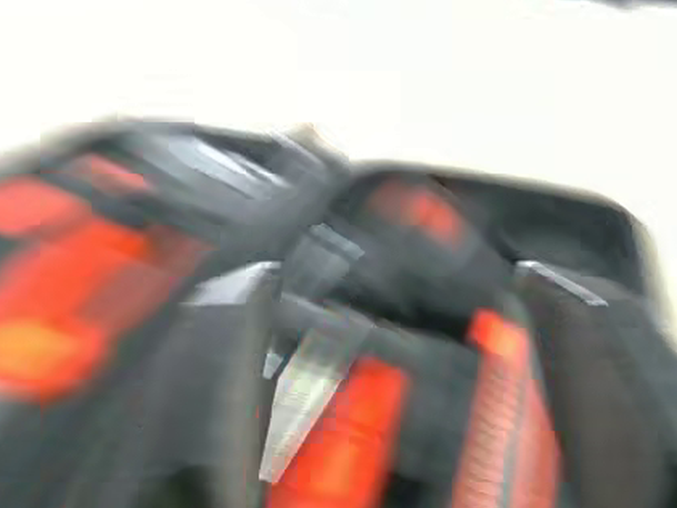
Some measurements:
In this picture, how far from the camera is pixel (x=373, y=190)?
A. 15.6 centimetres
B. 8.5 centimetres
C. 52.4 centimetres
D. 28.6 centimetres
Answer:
D
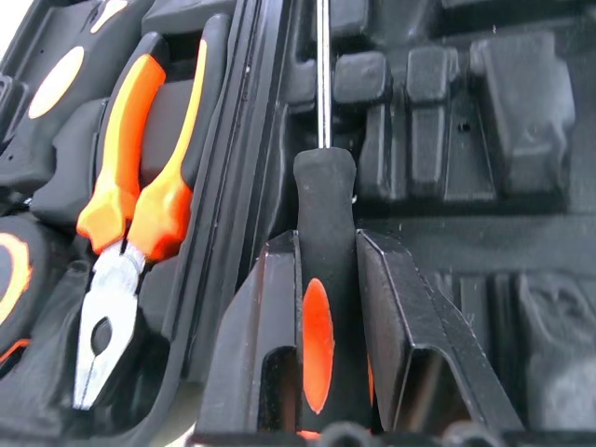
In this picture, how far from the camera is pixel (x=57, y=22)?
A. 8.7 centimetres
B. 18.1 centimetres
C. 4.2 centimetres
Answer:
B
